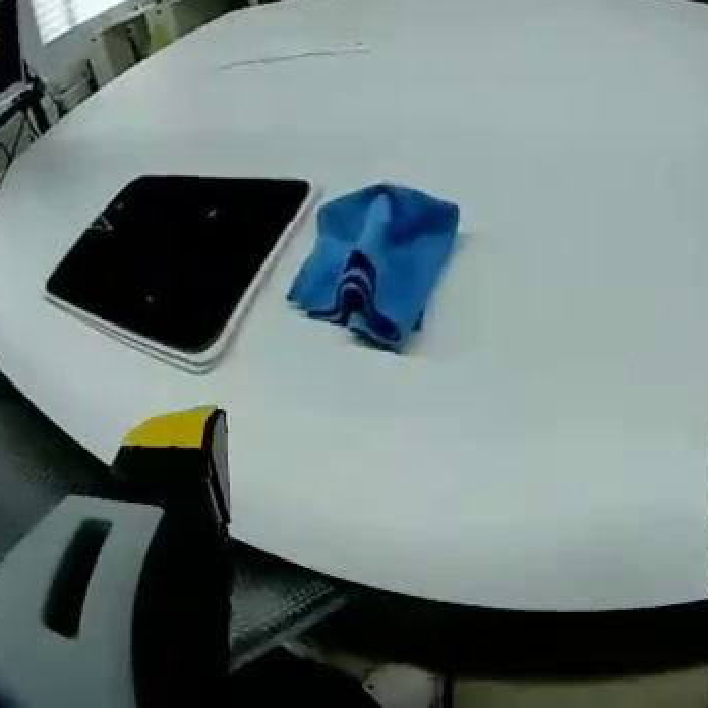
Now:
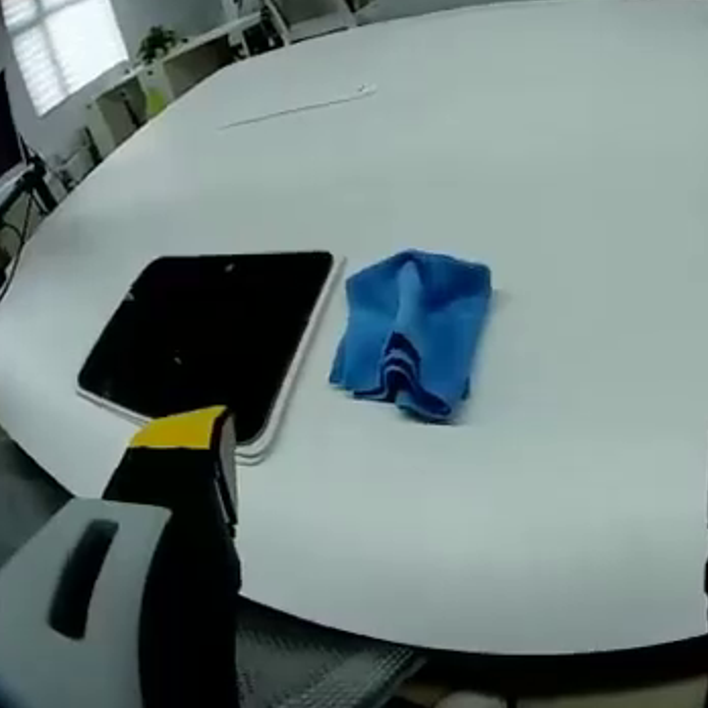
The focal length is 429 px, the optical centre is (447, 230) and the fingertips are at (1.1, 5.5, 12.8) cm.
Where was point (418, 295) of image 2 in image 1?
[386, 226]
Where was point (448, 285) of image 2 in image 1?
[416, 219]
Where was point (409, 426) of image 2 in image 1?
[360, 351]
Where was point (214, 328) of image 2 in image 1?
[185, 244]
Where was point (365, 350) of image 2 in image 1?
[325, 273]
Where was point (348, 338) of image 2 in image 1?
[312, 261]
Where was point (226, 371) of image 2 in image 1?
[189, 287]
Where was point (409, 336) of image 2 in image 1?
[370, 257]
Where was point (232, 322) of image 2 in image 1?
[203, 239]
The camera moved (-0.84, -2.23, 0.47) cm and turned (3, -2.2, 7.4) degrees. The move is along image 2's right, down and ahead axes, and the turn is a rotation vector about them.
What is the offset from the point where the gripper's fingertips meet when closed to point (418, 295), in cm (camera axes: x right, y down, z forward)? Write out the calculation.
In image 1: (386, 226)
Lens distortion: small
With the camera's turn undone = (386, 226) rotated by (-3, 2.2, -7.4) degrees = (404, 255)
Shift in y = 255 - 295 = -40 px
Pixels from centre = 255 - 230 = 25 px
Depth = (focal length · move down - pixels from centre · move ahead) / shift = (429 · (-2.23) - 25 · 0.47) / (-40) = (-956.67 - 11.75) / (-40) = -968.42 / (-40) = 24.2 cm
Right of the camera = (x - centre x) · depth / focal length = (418 - 447) · 24.2 / 429 = -1.6 cm
Down from the camera = (y - centre y) · depth / focal length = (295 - 230) · 24.2 / 429 = 3.7 cm
Offset = (right, down, depth) - fingertips = (-1.6, 3.7, 24.2) - (1.1, 5.5, 12.8) = (-2.7, -1.8, 11.4) cm
Would the fingertips close on that exact spot? no
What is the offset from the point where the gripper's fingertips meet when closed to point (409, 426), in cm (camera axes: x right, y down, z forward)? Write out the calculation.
In image 1: (360, 351)
Lens distortion: too large to triangulate
Estimated depth ≈ 19.6 cm
Right of the camera ≈ -1.9 cm
Down from the camera ≈ 9.7 cm
Offset = (right, down, depth) - fingertips = (-1.9, 9.7, 19.6) - (1.1, 5.5, 12.8) = (-3.0, 4.2, 6.8) cm
Would the fingertips close on that exact spot? no
